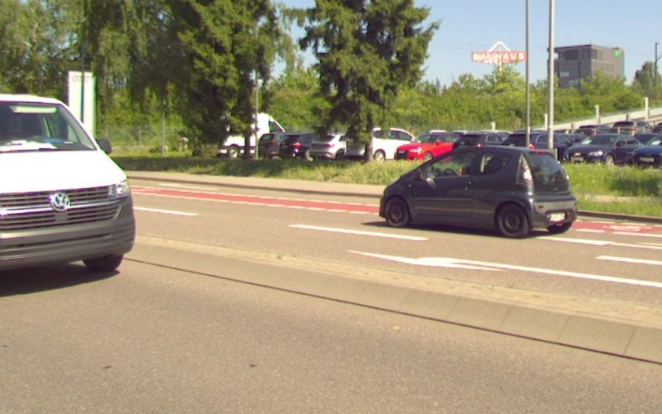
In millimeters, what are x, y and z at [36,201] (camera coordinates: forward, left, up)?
(8834, 3089, 86)

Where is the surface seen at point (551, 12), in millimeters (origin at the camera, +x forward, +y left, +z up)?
(21214, -6269, 5356)

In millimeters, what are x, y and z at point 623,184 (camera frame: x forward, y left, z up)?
(11814, -4607, 324)

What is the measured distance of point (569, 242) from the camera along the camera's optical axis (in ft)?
36.2

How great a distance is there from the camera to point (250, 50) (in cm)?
3441

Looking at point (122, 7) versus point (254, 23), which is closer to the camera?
point (254, 23)

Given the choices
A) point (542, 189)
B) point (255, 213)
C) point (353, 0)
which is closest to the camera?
point (542, 189)

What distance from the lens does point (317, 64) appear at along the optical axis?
30473 mm

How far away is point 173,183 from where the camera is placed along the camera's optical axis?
3205cm

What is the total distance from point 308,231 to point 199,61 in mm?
23008

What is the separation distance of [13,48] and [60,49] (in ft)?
14.9

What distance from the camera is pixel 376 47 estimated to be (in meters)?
28.8

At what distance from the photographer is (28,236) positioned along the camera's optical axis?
29.3ft

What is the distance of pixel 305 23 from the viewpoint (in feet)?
94.7

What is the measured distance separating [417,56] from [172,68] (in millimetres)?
13700

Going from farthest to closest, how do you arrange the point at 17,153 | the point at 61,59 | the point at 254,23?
the point at 61,59 → the point at 254,23 → the point at 17,153

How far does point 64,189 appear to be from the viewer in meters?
9.43

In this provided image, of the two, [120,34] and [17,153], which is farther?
[120,34]

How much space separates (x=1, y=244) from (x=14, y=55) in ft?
153

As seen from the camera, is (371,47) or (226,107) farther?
(226,107)

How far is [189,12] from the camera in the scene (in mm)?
34466

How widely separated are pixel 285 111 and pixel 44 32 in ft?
87.9

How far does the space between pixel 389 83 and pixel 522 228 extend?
1746cm
